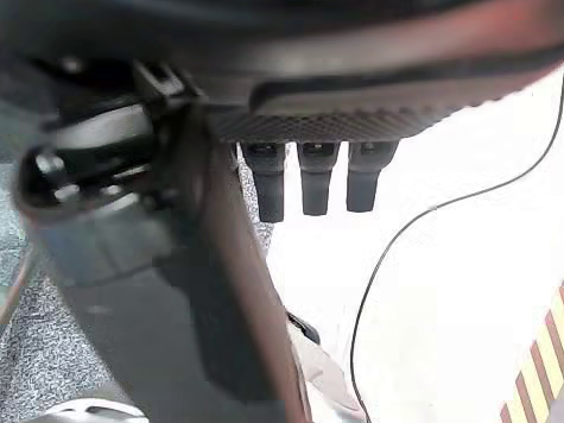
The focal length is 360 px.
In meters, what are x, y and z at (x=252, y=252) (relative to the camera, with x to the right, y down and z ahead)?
(-0.006, 0.008, 0.072)

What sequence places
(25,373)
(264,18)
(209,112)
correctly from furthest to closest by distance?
(25,373), (209,112), (264,18)

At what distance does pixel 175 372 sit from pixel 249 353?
15mm

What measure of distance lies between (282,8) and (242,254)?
0.040 m

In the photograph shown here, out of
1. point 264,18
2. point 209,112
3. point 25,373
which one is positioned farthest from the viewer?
point 25,373

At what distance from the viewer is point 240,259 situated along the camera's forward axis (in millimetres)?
65

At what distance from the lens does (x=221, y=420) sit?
0.250 ft

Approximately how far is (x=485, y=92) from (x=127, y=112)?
5.3 centimetres

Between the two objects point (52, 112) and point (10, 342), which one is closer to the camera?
point (52, 112)

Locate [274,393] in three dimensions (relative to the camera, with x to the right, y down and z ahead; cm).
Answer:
(-0.2, 4.2, 7.8)

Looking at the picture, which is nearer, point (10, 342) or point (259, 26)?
point (259, 26)

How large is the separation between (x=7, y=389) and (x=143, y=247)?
46.97 inches

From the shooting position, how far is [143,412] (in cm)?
7.2

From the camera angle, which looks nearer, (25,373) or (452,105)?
(452,105)

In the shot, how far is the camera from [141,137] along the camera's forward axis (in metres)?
0.054

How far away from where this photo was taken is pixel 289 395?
8.3 centimetres

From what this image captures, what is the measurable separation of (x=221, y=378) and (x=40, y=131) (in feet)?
0.176

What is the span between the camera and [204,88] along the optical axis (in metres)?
0.054

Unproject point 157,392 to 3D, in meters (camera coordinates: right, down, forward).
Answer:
(-0.025, 0.036, 0.069)

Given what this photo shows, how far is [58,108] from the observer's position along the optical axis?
0.053m

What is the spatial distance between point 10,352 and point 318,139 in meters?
1.180

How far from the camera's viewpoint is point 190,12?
0.043 m

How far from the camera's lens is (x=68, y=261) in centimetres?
5.3
